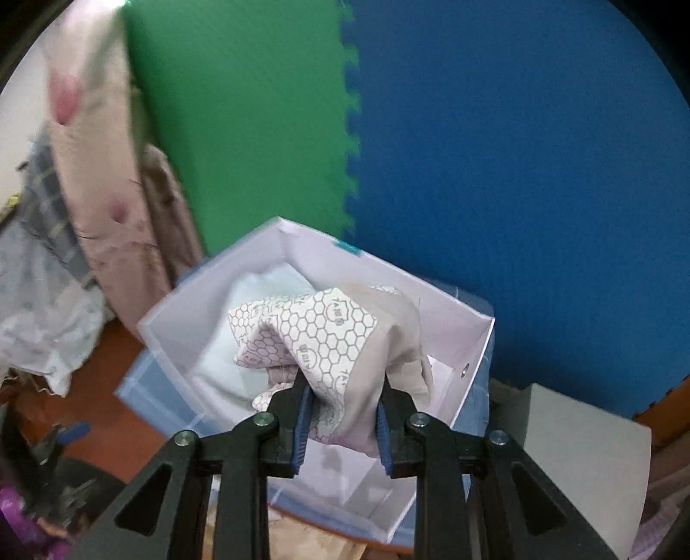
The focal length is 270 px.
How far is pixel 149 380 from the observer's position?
29.3 cm

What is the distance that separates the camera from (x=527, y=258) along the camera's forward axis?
1.096 ft

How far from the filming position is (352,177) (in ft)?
1.34

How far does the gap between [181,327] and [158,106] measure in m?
0.65

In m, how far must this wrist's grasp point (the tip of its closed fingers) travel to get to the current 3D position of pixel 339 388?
0.04

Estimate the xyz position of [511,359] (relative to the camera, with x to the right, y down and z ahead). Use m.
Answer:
(0.380, 0.138, 0.489)

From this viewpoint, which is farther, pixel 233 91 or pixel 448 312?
pixel 233 91

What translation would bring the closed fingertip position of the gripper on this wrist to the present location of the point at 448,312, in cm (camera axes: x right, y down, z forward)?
(11.4, -2.1, 13.8)

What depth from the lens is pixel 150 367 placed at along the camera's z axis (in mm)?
308

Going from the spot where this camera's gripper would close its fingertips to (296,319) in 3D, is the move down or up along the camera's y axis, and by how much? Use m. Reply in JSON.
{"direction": "up", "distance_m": 0.027}

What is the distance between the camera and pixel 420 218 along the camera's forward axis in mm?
396

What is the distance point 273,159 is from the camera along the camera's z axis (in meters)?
0.45

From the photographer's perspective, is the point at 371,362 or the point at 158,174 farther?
the point at 158,174

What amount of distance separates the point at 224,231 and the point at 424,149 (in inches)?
21.44

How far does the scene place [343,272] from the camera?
1.079 ft

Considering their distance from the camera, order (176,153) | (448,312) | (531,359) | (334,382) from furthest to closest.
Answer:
(176,153)
(531,359)
(448,312)
(334,382)

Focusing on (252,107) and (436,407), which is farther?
(252,107)

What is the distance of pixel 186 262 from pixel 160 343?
1.871ft

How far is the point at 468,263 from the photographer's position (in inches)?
15.92

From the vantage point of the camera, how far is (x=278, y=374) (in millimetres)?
147

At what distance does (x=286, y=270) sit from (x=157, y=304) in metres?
0.53

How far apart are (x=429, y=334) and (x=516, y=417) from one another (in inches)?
9.69

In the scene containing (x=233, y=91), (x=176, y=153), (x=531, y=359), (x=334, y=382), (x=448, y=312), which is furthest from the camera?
(x=176, y=153)

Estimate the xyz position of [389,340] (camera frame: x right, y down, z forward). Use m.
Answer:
(0.020, 0.017, 0.103)

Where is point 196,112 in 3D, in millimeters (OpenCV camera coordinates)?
(-328, -422, 425)

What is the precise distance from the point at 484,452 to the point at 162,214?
0.87m

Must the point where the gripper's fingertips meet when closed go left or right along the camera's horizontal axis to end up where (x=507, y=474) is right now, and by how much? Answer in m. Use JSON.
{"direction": "right", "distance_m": 0.044}
